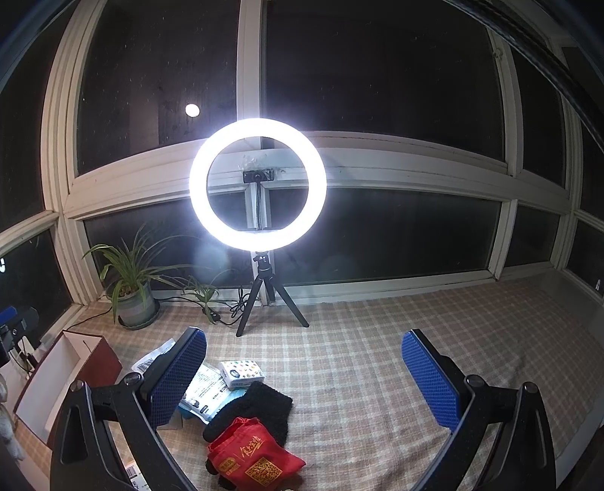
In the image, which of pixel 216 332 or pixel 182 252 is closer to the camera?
pixel 216 332

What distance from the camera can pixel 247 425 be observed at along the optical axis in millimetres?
265

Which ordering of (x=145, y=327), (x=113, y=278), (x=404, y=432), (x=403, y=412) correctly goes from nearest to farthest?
(x=404, y=432) < (x=403, y=412) < (x=145, y=327) < (x=113, y=278)

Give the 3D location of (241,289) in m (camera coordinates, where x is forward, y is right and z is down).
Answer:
(0.675, -0.185, 0.085)

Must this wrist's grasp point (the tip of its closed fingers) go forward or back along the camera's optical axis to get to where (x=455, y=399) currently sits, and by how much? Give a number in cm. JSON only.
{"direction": "back", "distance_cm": 7.5}

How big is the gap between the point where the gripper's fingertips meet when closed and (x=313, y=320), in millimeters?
471

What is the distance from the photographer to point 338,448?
275mm

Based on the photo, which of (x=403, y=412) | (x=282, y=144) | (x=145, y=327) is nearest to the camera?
(x=403, y=412)

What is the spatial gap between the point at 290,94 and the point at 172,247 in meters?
0.535

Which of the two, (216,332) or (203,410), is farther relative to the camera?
(216,332)

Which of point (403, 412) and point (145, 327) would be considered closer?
point (403, 412)

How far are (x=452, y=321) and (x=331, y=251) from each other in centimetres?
40.3

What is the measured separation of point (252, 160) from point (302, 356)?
44.9cm

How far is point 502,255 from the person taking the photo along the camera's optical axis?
695mm

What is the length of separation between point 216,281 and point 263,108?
0.504 metres

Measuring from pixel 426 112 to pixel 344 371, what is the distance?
2.296 ft

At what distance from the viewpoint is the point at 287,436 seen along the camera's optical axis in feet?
0.987

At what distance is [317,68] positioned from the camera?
0.431 meters

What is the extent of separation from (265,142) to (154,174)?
29.5cm

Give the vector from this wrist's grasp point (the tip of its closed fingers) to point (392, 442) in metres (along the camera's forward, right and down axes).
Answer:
(0.142, 0.143, 0.257)

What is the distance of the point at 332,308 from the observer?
24.97 inches

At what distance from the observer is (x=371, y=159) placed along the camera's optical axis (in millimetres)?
507

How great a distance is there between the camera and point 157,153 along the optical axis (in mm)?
457

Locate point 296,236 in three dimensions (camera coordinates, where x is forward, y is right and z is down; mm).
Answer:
(451, -13, -49)

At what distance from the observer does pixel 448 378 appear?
63mm

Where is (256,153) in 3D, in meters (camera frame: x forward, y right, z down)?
(0.481, -0.105, -0.244)

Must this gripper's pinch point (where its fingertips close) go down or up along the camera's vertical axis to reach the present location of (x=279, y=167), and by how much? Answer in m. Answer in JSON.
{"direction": "up", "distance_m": 0.249}
